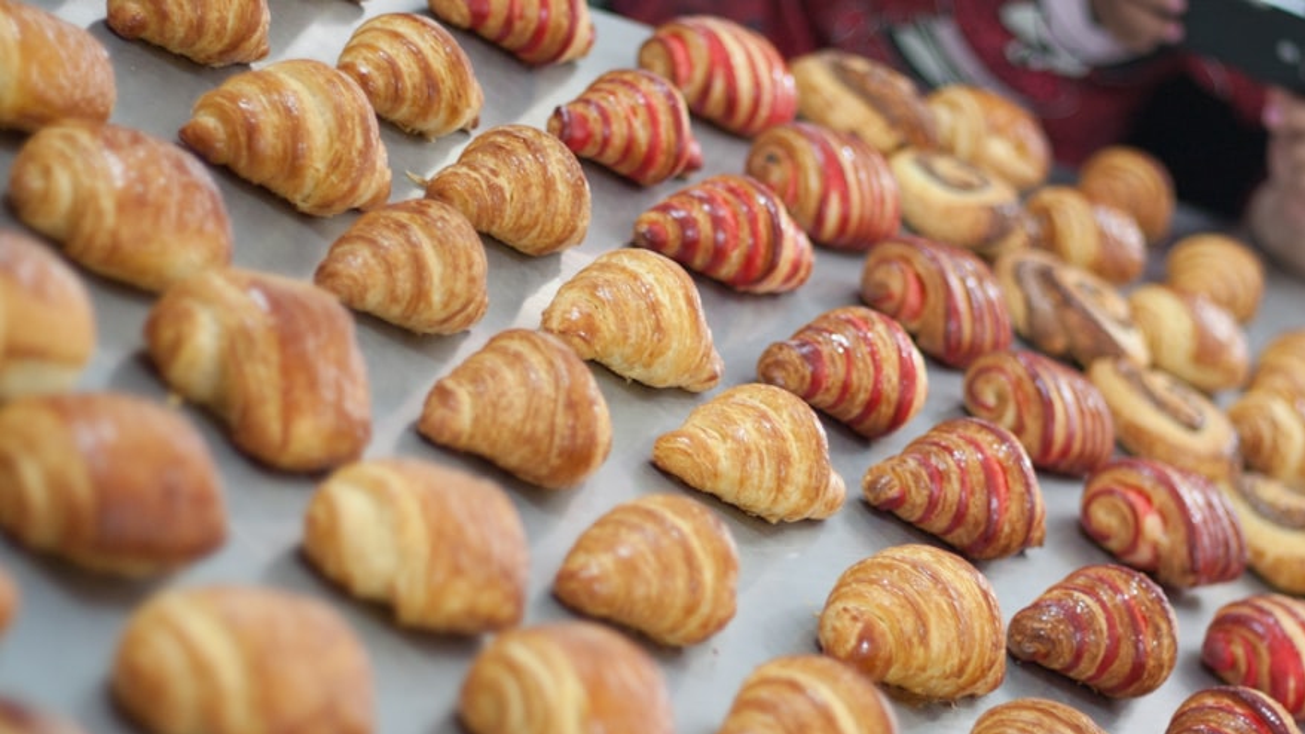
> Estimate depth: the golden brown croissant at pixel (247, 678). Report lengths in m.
0.920 m
